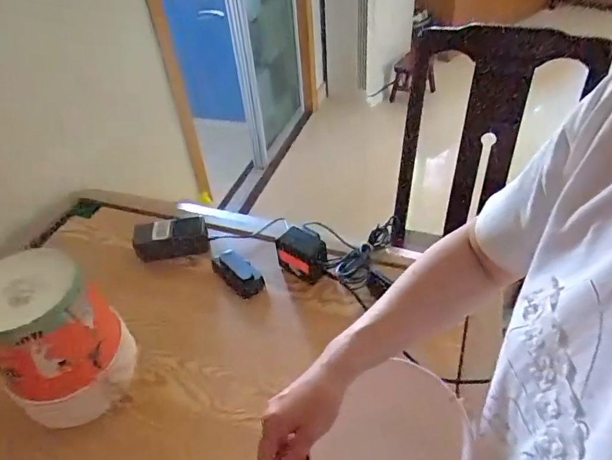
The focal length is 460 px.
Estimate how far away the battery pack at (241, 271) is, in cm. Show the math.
Edges: (218, 254), (257, 293)
Real size ≈ 9.7 cm
Size in pixels = sqrt((257 - 218)^2 + (293 - 254)^2) = 55 px
Depth = focal length * real size / size in pixels = 460 * 9.7 / 55 = 81.1 cm
